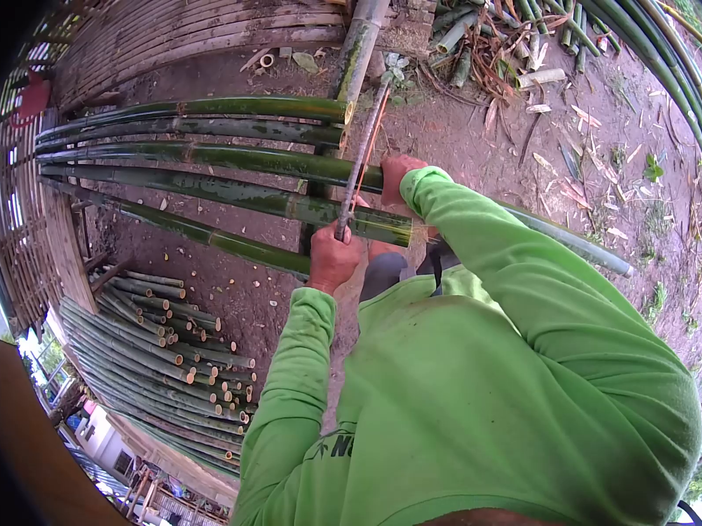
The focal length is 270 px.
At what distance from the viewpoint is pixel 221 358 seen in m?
1.217

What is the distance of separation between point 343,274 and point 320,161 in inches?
8.90

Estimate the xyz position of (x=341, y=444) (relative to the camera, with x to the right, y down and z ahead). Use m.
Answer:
(-0.012, 0.164, 0.205)

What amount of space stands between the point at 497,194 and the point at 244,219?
1226mm

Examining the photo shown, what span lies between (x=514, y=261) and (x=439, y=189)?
0.169m

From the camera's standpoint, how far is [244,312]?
1491 mm

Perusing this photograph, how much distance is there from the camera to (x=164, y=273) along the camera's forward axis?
4.889ft

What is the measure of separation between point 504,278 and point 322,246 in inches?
9.94

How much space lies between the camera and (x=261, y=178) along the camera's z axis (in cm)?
117.1

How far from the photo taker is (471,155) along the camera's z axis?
101.2cm

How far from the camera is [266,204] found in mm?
531

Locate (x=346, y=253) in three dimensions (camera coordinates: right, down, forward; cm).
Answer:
(-0.6, -1.4, 39.5)

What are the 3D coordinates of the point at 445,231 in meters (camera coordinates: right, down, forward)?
(0.123, -0.042, 0.338)

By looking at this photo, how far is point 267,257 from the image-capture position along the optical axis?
0.605 m

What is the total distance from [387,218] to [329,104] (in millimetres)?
242

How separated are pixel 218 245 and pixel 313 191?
276 millimetres

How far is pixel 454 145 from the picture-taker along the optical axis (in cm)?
100.0

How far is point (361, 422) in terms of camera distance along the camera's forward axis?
207 mm
